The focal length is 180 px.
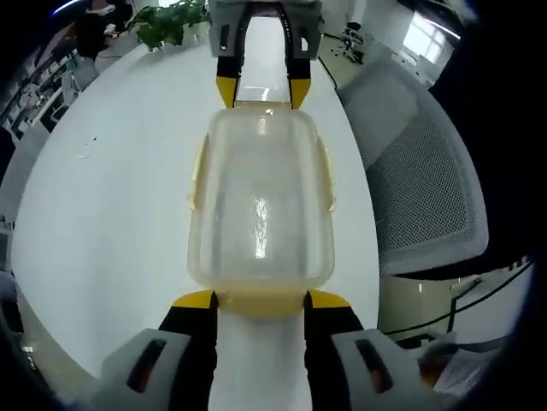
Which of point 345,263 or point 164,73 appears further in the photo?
point 164,73

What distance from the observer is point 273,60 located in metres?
0.423

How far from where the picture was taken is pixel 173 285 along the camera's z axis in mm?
183

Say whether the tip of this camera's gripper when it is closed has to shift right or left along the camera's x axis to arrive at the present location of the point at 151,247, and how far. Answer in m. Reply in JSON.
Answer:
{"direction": "left", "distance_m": 0.151}

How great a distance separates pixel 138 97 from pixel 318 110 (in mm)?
469

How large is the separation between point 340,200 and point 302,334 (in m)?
0.185

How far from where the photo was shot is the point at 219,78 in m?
0.143

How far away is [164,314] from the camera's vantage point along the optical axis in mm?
166

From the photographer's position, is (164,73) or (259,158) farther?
(164,73)

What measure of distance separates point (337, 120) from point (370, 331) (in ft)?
1.181

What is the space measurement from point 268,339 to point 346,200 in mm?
211

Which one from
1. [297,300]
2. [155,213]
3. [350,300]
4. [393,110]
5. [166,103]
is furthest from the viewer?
[166,103]

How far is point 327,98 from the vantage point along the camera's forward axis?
35.1cm

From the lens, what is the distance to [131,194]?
8.78 inches

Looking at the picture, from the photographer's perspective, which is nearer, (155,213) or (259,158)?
(259,158)

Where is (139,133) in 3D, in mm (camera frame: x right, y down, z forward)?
(-259, -148, 274)

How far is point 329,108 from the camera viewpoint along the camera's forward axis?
333mm

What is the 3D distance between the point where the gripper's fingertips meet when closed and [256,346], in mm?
118

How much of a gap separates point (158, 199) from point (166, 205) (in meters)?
0.018

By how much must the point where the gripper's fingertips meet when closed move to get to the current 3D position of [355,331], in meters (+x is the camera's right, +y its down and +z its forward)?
(0.041, 0.005, -0.066)

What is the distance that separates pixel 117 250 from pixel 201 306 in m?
0.209

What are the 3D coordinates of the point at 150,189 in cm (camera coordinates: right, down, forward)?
(-17.6, -2.5, 22.9)

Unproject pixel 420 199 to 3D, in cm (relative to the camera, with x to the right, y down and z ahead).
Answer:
(22.2, -1.0, 19.4)

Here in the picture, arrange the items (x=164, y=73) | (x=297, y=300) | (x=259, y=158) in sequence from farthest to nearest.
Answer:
(x=164, y=73), (x=259, y=158), (x=297, y=300)

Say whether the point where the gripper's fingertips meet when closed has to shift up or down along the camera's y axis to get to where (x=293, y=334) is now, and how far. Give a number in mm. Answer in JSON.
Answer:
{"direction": "down", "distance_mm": 98}

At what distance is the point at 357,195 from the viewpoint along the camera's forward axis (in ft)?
0.822

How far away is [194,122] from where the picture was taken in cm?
28.7
